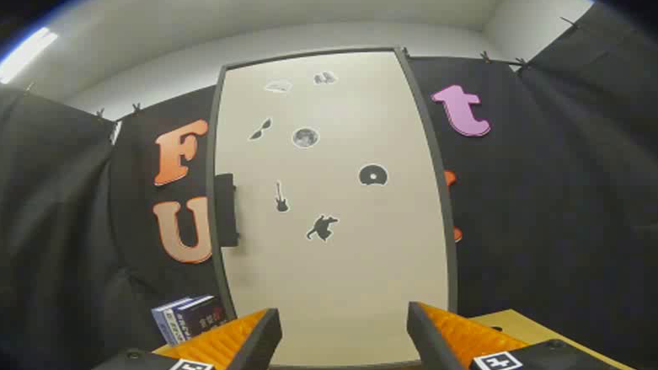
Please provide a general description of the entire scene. A large pale panel with a dark frame and a dark handle-like piece stands in the centre, decorated with several black-and-white stickers, including a guitar and a vinyl record. Black cloth hangs around it, bearing orange and pink letters, and a few books rest at the lower left. Two dark gripper fingers with orange parts extend into the view from the bottom.
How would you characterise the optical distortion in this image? Wide-angle, fisheye-like distortion
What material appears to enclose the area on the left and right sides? Black hanging cloth
Report the depth value at the spot at (x=183, y=55). Answer in millimeters. 1620
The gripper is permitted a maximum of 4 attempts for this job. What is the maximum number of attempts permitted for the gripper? 4 attempts
